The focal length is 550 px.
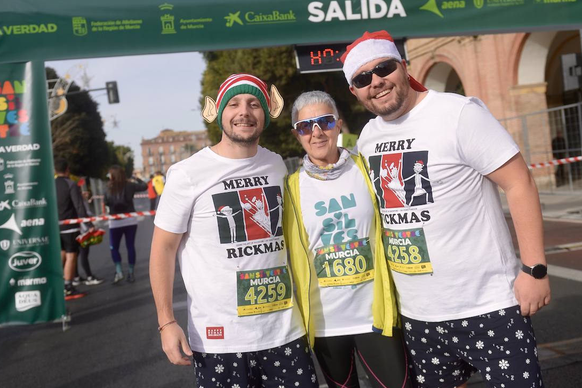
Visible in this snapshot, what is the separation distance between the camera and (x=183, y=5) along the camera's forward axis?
21.2 ft

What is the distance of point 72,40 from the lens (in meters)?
6.13

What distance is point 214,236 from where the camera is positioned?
2.34m

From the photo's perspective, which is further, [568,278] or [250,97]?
[568,278]

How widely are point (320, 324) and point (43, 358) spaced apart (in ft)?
13.0

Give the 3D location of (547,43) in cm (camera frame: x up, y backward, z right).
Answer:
(427, -1556, 727)

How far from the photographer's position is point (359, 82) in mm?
2387

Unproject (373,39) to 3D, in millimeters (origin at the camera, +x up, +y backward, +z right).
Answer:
(675, -2380, 358)

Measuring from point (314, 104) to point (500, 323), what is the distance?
4.05 ft

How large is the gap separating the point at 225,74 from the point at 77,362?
26.8 meters

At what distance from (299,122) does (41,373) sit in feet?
12.1

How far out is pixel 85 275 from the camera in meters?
9.87

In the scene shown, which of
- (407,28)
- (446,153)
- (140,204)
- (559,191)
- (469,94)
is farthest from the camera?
(140,204)

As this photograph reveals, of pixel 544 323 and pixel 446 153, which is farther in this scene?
pixel 544 323

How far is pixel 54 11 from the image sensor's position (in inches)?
237

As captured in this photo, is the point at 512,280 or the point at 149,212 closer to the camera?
the point at 512,280

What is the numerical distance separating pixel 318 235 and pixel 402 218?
37 centimetres

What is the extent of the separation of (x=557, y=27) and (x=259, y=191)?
23.3ft

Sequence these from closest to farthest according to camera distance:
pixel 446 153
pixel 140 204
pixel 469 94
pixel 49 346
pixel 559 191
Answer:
pixel 446 153 → pixel 49 346 → pixel 559 191 → pixel 469 94 → pixel 140 204

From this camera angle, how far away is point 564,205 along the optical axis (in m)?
13.8

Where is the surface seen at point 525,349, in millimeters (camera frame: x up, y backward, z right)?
(-601, -2158, 907)

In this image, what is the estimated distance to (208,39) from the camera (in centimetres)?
657

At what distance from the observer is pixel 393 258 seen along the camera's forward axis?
240 centimetres
